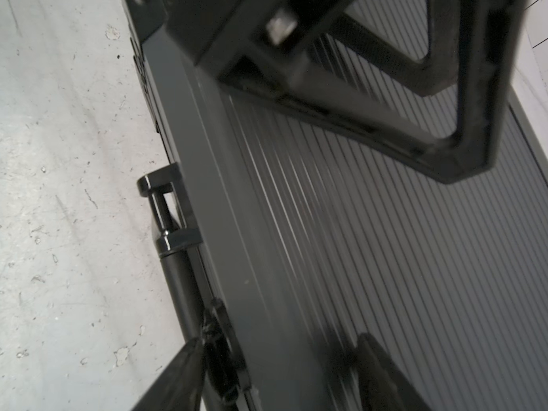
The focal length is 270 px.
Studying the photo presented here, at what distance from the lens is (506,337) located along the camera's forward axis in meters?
0.12

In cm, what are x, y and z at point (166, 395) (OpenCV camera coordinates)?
(-2.6, 4.3, 6.7)

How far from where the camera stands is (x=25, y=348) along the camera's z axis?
0.475 feet

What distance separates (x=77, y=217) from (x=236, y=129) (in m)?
0.13

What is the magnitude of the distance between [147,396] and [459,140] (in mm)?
102

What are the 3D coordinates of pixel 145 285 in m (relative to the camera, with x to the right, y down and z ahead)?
(-0.079, 0.045, 0.167)

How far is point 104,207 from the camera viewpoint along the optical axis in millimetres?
168

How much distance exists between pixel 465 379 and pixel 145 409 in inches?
4.83

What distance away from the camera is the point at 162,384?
7.0cm

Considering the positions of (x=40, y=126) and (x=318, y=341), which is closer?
(x=318, y=341)

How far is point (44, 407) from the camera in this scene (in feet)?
0.47

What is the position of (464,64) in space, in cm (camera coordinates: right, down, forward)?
(4.4, -3.0, 5.9)

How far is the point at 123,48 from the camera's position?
0.623 feet

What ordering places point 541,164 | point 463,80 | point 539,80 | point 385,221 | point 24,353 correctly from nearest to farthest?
point 463,80, point 385,221, point 24,353, point 541,164, point 539,80

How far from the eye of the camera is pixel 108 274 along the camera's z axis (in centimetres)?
16.2

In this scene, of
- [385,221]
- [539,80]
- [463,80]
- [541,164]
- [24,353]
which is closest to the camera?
[463,80]

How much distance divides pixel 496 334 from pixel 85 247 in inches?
8.72

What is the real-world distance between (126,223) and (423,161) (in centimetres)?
16.7

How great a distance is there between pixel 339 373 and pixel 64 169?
0.597 ft

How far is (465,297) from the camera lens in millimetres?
121

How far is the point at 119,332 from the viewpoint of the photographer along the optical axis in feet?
0.52

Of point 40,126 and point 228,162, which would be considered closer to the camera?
point 228,162

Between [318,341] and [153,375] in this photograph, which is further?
[153,375]
